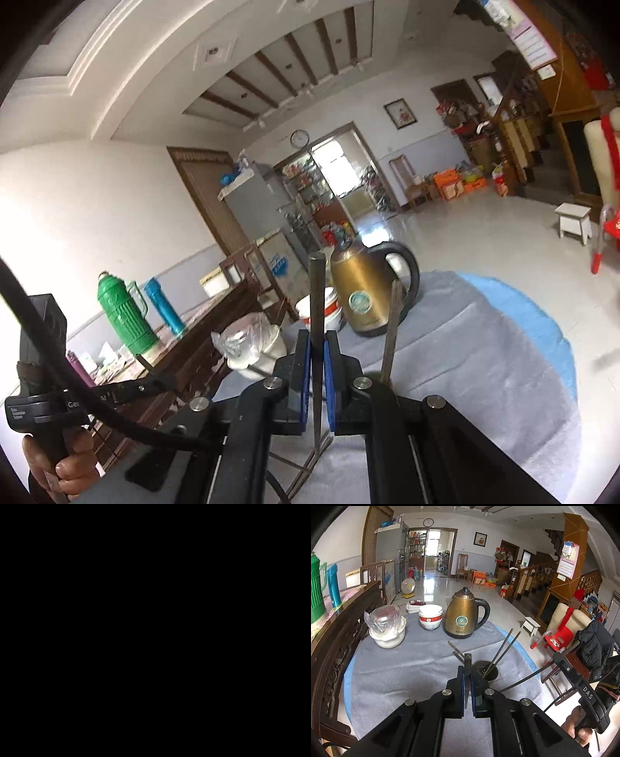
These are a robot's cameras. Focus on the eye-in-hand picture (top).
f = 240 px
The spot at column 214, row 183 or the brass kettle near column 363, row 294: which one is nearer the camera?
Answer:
The brass kettle near column 363, row 294
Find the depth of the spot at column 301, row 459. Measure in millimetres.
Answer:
311 mm
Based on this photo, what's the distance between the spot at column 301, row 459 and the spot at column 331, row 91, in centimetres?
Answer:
488.4 cm
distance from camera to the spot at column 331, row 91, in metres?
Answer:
3.482 m
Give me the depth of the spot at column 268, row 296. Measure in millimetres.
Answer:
1793 mm
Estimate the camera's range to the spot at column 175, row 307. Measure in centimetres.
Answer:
175.3 cm
